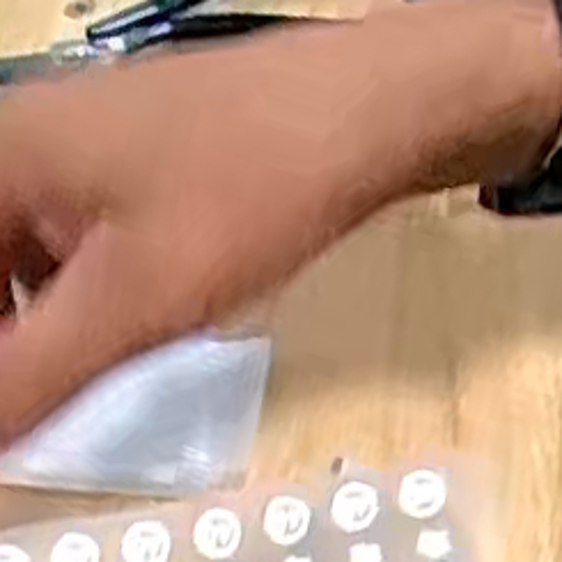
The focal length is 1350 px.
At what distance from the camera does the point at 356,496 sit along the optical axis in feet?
1.004

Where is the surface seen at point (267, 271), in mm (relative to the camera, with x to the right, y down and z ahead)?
(-3, -2, 277)

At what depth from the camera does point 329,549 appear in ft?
0.998

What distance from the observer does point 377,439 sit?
1.131ft

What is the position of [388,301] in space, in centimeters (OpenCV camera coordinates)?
(2.9, 0.6, 37.7)

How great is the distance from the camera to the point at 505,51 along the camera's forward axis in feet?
0.906

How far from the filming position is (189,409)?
1.127ft

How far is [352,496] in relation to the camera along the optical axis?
12.04 inches

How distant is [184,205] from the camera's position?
270 millimetres

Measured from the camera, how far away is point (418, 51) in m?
0.280

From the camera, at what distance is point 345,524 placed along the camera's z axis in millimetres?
305

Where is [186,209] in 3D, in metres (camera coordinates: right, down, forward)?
(-0.019, -0.014, 0.270)

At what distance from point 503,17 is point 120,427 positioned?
0.141m
